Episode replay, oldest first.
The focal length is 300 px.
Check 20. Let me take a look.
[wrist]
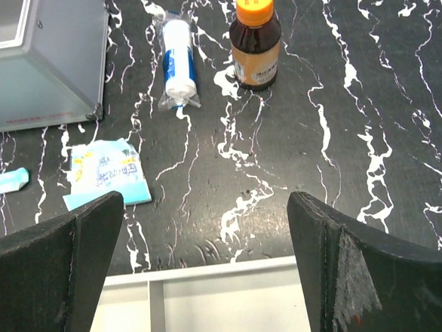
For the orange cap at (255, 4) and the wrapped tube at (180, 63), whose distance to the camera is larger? The wrapped tube.
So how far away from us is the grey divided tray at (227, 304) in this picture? 24.7 centimetres.
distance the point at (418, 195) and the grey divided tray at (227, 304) 19.0 centimetres.
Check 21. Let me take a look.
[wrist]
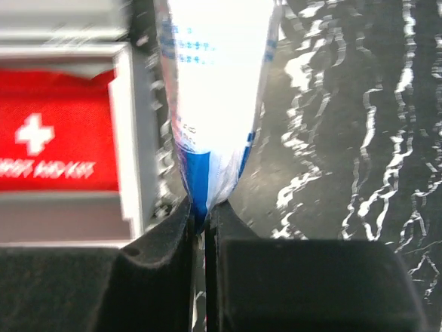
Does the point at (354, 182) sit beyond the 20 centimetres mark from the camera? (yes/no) Yes.
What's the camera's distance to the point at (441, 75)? 34.0 centimetres.
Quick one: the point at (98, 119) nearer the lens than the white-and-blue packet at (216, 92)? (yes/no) No.
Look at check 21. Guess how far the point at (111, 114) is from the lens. 29.0 centimetres.
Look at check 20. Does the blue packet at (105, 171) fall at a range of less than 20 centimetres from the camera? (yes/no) No.
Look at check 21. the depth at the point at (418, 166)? 36.9 centimetres.
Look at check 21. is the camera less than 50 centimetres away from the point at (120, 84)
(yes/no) Yes.
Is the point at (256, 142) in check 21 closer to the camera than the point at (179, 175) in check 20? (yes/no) No.
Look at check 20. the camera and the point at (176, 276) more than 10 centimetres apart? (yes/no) Yes.
